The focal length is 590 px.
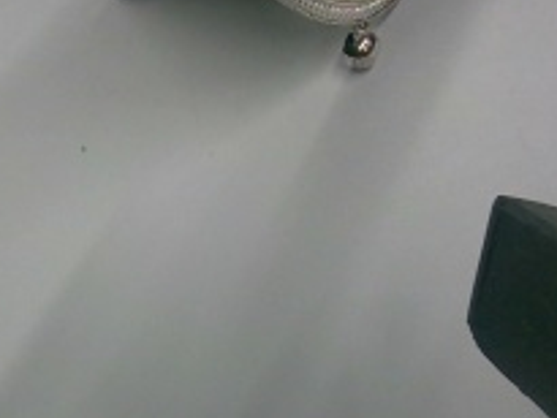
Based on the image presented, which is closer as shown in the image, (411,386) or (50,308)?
(411,386)

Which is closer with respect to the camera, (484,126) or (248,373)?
(248,373)

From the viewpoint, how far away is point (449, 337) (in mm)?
149

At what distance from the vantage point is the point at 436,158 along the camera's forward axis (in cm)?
18.0

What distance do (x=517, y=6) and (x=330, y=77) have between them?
0.065m

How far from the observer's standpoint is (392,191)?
0.573 feet

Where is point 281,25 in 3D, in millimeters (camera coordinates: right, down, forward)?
(0, -66, 221)

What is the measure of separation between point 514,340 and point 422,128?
104mm

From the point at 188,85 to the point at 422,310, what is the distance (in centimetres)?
11.1

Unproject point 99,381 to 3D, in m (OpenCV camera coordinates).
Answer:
(-0.048, 0.046, 0.149)

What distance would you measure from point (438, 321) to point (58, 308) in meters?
0.103

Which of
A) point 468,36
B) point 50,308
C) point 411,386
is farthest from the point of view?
point 468,36

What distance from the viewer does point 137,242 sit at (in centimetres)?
17.3

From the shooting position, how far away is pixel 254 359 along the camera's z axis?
0.150 m

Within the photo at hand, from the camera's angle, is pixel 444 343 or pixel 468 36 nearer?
pixel 444 343

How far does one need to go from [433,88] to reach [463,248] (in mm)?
58

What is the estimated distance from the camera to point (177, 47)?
221mm

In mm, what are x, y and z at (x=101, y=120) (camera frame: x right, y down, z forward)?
(-63, -31, 204)

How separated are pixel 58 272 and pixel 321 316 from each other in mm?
79

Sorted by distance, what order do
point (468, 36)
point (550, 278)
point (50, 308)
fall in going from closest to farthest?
point (550, 278), point (50, 308), point (468, 36)

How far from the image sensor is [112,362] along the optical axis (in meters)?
0.152

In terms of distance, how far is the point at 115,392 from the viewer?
0.147 meters

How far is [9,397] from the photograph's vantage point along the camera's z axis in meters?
0.148
